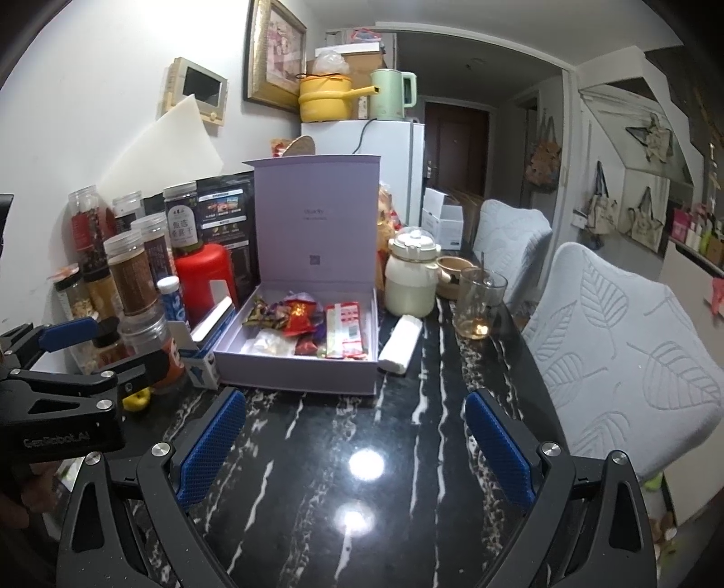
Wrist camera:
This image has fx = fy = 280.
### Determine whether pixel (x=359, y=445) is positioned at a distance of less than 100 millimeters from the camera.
No

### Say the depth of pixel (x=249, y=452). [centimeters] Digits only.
26.8

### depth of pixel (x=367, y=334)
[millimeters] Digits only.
439

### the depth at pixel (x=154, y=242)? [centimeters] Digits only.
30.1

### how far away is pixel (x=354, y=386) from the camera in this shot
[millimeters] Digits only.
347

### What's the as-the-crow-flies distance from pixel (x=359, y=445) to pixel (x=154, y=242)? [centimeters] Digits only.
37.2

